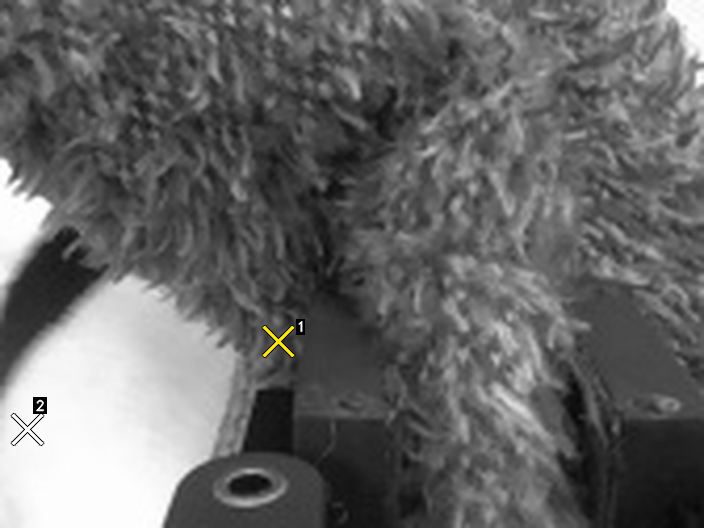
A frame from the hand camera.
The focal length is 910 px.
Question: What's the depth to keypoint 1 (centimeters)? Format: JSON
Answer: {"value_cm": 9.5}

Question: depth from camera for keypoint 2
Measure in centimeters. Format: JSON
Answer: {"value_cm": 13.9}

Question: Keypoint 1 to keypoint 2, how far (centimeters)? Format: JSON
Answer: {"value_cm": 6.3}

